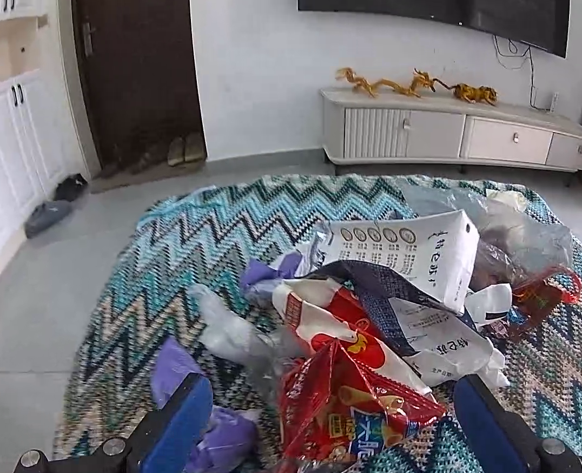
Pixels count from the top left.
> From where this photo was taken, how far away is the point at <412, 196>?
Close to 280 millimeters.
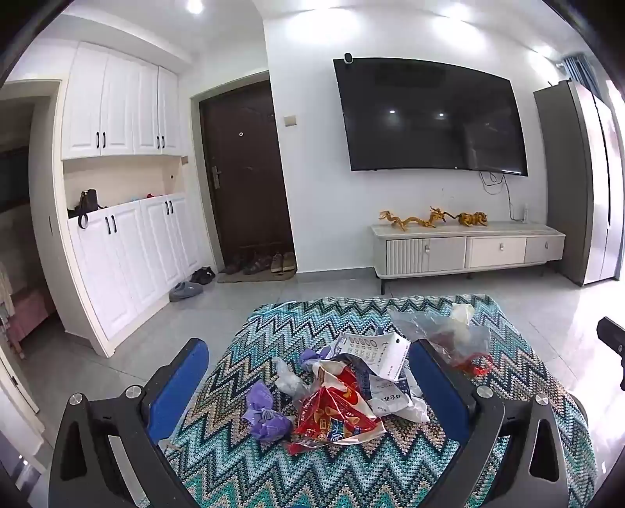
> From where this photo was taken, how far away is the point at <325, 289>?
Close to 1767 millimeters.
